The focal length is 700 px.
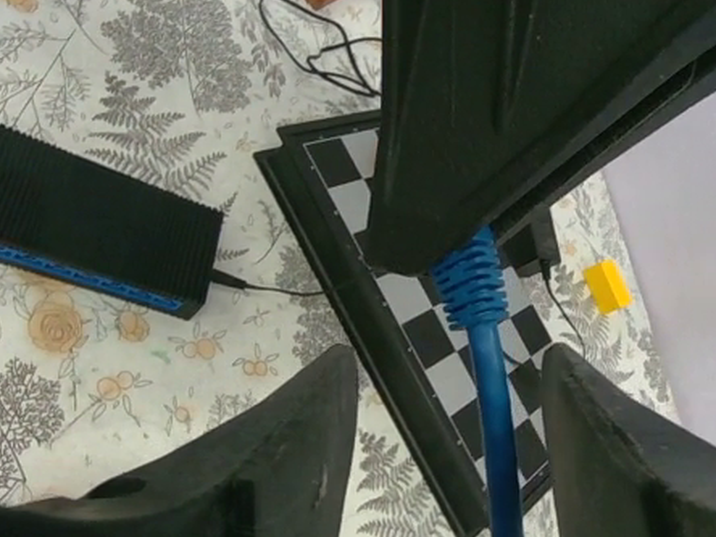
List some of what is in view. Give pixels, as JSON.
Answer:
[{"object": "cable", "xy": [497, 408]}]

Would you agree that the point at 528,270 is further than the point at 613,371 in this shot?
No

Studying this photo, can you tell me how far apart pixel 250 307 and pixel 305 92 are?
19.8 centimetres

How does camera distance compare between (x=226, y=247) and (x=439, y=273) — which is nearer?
(x=439, y=273)

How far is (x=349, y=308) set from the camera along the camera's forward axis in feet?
1.63

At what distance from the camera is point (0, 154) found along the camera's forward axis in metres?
0.39

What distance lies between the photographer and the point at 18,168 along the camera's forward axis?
1.280 feet

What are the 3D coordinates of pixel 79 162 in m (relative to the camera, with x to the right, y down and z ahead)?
(-0.152, -0.059, 0.410)

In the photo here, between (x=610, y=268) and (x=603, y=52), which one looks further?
(x=610, y=268)

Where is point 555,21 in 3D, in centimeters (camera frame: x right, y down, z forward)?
(3.2, -4.0, 11.0)

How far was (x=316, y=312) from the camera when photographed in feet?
1.61

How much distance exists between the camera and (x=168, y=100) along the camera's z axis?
1.617 feet

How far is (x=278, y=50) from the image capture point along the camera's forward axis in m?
0.57

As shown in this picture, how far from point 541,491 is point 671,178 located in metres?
0.41

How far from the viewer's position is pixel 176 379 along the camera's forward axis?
1.379 feet

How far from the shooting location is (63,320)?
0.40 m

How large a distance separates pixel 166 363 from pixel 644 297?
0.54m

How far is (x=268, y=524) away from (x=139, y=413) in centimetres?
33.9
